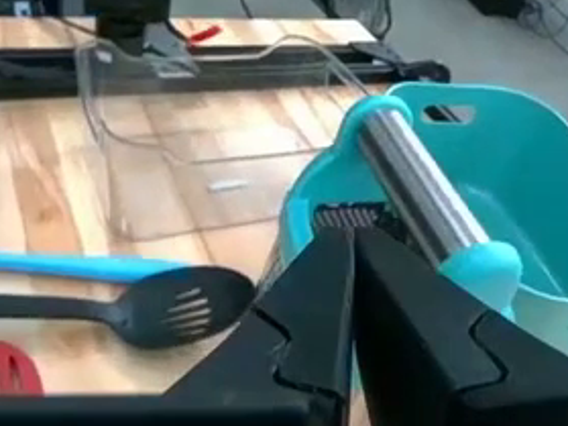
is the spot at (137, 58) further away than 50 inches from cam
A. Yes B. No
B
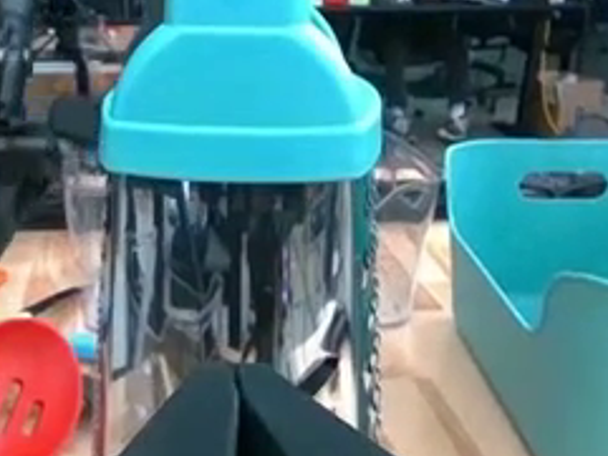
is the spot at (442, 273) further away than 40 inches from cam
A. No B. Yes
A
